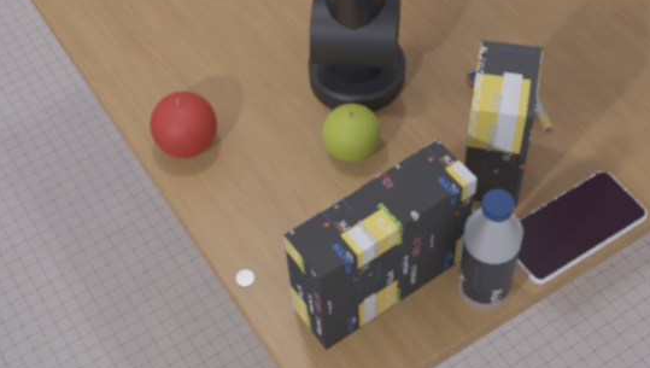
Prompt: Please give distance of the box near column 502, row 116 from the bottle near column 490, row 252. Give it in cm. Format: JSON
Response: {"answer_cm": 14.4}

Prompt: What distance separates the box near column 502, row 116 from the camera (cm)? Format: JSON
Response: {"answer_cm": 112.5}

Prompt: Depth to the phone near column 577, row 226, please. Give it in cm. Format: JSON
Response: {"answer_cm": 123.4}

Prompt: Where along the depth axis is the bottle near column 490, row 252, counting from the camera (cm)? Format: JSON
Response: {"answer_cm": 108.8}

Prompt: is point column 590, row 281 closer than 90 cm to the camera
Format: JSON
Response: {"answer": false}

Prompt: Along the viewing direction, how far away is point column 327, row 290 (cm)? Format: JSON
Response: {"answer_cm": 106.3}

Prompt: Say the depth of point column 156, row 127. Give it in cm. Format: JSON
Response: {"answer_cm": 127.1}

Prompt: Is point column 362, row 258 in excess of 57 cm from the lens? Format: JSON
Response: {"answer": true}

